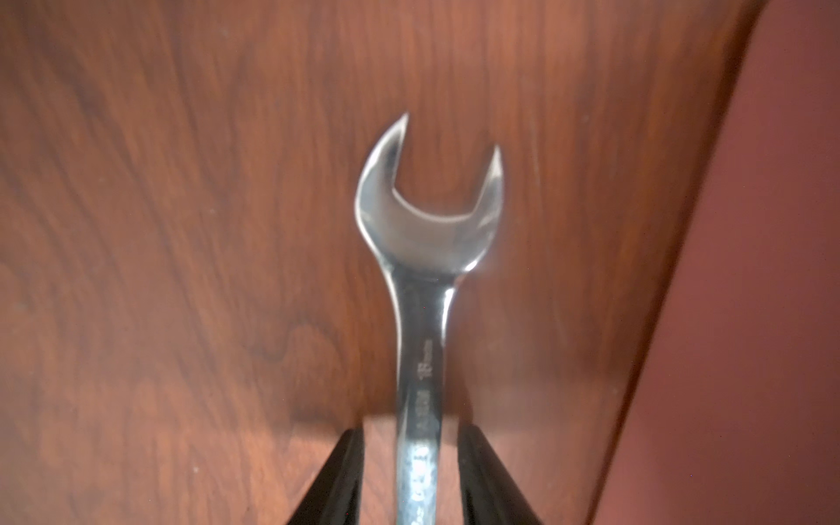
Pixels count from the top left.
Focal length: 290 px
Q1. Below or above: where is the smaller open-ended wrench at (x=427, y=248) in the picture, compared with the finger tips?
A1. Above

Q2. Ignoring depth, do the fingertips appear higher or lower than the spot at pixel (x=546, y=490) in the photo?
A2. Higher

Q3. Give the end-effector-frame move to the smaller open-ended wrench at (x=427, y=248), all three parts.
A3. Right 0.3 cm; up 5.7 cm; forward 0.9 cm

